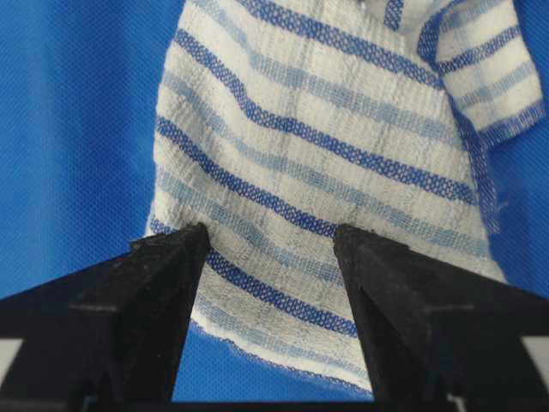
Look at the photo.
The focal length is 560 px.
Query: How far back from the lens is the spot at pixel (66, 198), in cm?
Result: 19.2 cm.
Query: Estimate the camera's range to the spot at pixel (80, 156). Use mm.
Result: 191 mm.
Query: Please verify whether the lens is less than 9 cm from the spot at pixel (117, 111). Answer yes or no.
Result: No.
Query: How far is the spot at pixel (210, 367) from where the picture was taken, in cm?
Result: 19.6 cm.
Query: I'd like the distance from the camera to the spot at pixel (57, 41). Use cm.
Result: 19.1 cm.
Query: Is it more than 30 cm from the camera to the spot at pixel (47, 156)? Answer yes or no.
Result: No.
